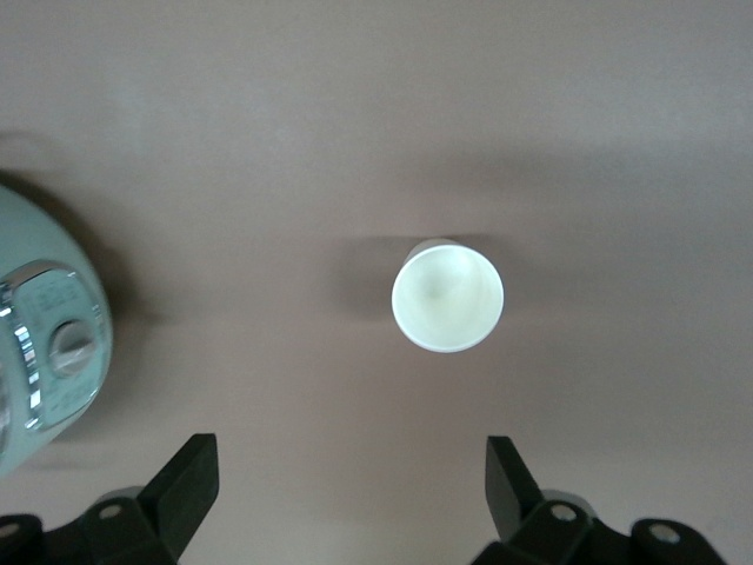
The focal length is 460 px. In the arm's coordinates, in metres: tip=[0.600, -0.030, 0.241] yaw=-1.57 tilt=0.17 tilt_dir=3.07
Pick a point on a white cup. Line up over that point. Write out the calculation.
White cup: at (448, 291)
Going straight down, the gripper lands at: (371, 286)
Error right in the picture: about 0.066 m
Error up in the picture: about -0.003 m
Picture right, in the arm's axes = (cos(yaw), sin(yaw)) = (cos(-1.57), sin(-1.57)) = (0.001, -1.000)
Picture up, in the arm's axes = (-sin(yaw), cos(yaw)) = (1.000, 0.001)
Move = error right * picture right + error up * picture up = 0.066 * (0.001, -1.000) + (-0.003) * (1.000, 0.001) = (-0.003, -0.066) m
Target = tip + move = (0.600, -0.030) + (-0.003, -0.066) = (0.597, -0.096) m
Length of the move = sqrt((-0.003)^2 + (-0.066)^2) = 0.066 m
Lined up before the move (within 0.02 m)? 0.066 >= 0.02, so no
